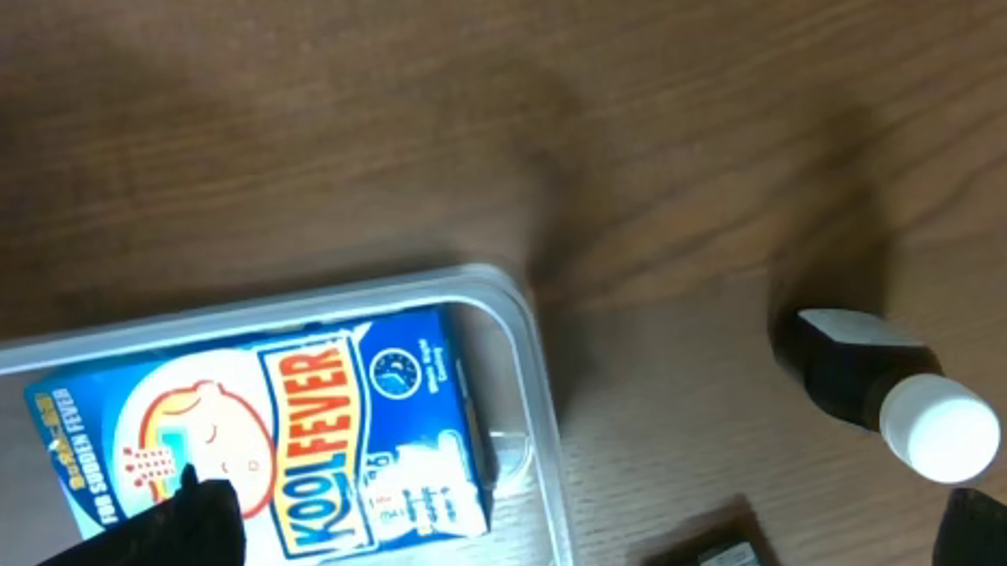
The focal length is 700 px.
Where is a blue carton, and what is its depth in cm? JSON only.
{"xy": [314, 413], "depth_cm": 29.4}
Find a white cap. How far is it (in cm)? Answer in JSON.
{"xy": [936, 424], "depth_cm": 21.7}
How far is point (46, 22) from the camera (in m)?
0.29
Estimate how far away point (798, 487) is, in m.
0.34
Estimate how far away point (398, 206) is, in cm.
31.0
